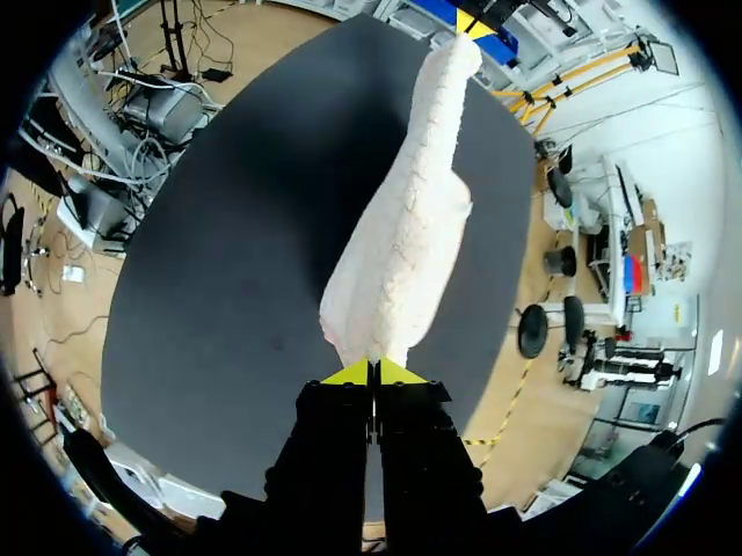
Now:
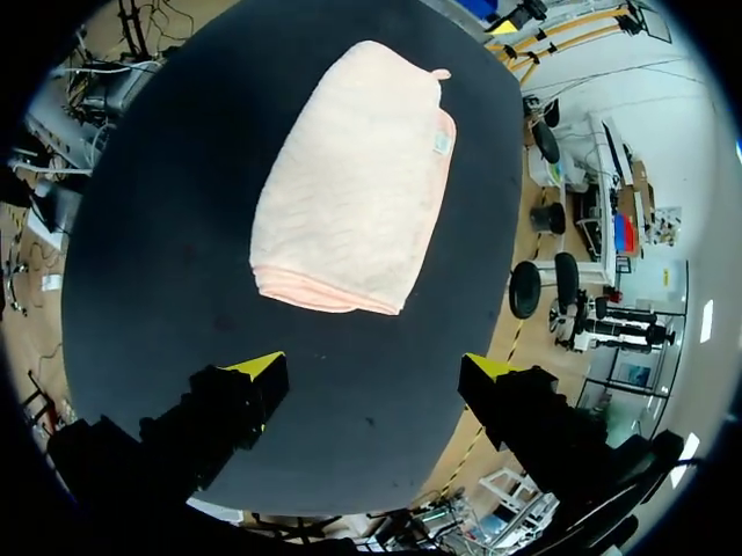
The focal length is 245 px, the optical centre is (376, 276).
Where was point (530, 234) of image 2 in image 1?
[542, 277]
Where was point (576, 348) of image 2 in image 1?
[584, 387]
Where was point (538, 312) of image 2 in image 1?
[546, 352]
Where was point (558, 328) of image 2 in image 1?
[566, 368]
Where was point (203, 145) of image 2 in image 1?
[265, 195]
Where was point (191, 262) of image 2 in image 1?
[253, 292]
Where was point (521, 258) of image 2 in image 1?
[531, 301]
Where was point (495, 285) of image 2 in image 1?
[497, 326]
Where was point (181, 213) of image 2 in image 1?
[245, 251]
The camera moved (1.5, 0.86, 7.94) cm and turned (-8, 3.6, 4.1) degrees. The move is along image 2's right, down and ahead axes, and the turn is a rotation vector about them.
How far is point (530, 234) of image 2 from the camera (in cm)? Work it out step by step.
Match in image 1: (542, 277)
Lens distortion: too large to triangulate
Estimated depth ≈ 161.4 cm
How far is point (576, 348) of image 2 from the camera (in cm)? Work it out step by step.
Match in image 1: (584, 387)
Lens distortion: too large to triangulate
Estimated depth ≈ 184.3 cm
